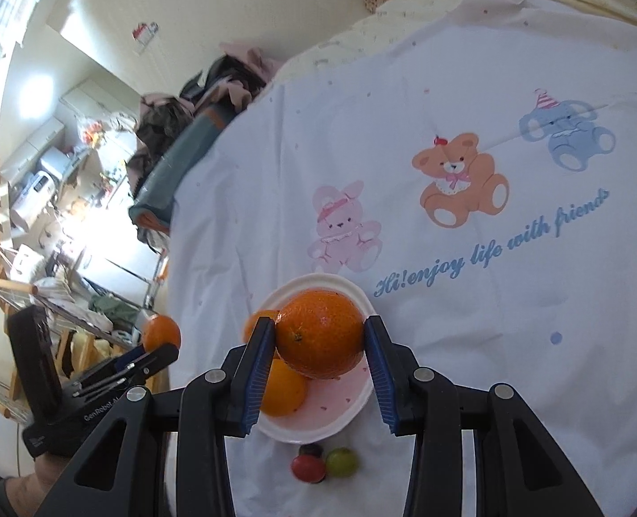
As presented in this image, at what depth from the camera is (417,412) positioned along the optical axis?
0.222 ft

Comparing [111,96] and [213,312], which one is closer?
[213,312]

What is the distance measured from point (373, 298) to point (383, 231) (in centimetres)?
8.3

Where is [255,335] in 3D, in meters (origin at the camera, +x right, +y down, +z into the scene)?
(-0.025, 0.031, 0.105)

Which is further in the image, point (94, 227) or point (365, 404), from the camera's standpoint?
point (94, 227)

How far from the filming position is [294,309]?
0.397 feet

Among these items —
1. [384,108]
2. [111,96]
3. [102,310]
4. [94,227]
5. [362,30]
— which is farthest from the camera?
[111,96]

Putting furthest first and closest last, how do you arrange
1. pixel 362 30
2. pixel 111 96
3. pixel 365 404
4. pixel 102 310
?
pixel 111 96 → pixel 102 310 → pixel 362 30 → pixel 365 404

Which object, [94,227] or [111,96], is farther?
[111,96]

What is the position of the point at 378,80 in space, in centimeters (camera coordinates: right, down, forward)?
(12.4, -37.3, 47.8)

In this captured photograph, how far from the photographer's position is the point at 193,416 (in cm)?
5.9

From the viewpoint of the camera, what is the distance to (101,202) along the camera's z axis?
219.1 cm

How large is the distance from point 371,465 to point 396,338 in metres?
0.128

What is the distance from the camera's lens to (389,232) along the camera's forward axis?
0.310m

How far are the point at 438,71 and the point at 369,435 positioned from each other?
550mm

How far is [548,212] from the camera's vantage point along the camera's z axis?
0.624ft

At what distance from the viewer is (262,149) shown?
1.902 feet

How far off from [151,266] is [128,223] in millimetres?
500

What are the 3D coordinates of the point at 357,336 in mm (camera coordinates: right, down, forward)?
(17, 34, 116)

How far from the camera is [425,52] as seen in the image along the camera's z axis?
1.409 ft

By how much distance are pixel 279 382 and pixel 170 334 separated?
11.6cm

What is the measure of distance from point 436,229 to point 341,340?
205mm

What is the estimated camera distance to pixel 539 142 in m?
0.215
